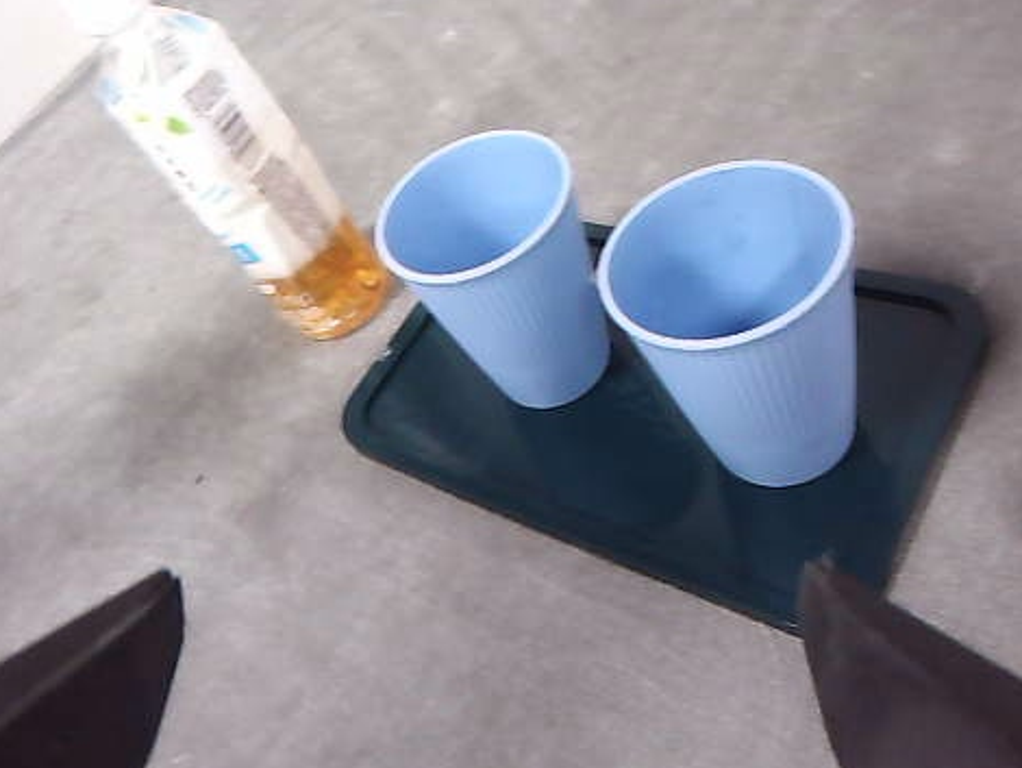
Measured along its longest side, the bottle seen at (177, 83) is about 191 mm.
